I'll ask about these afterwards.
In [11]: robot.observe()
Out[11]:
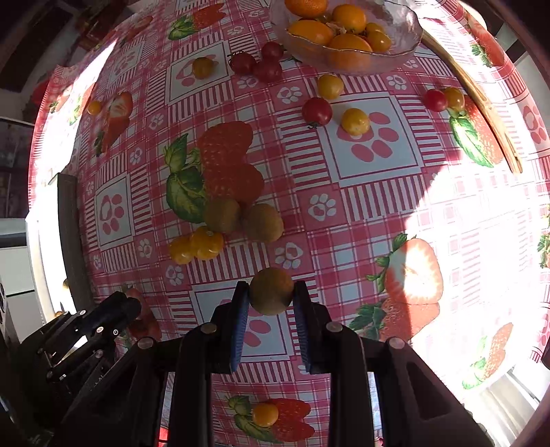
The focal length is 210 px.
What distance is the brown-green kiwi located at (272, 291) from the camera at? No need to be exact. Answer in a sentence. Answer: The camera is 11 centimeters from the brown-green kiwi located at (272, 291).
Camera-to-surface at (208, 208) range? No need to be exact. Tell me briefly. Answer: It's 13 centimeters away.
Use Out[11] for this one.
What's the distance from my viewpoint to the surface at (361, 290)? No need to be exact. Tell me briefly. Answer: Its depth is about 13 centimeters.
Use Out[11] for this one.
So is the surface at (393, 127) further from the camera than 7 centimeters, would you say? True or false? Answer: True.
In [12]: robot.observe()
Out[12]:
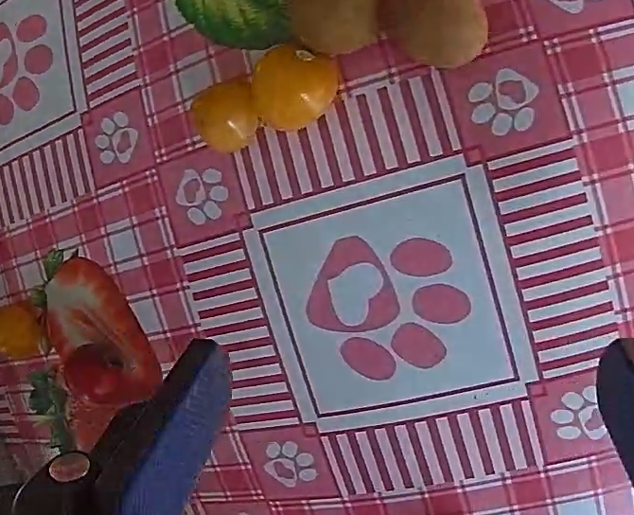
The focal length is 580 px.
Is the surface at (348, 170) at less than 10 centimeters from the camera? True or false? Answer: False.
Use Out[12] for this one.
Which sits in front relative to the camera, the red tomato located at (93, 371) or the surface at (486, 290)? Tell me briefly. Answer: The nearer one is the surface at (486, 290).
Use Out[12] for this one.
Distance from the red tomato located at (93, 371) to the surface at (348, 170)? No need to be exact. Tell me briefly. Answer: About 11 centimeters apart.
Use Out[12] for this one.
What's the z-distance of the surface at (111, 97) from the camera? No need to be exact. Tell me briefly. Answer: It's about 19 centimeters away.
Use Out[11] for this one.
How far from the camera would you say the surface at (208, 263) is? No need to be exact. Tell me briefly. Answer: That's 16 centimeters.
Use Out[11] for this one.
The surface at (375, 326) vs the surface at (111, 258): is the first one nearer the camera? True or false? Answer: True.
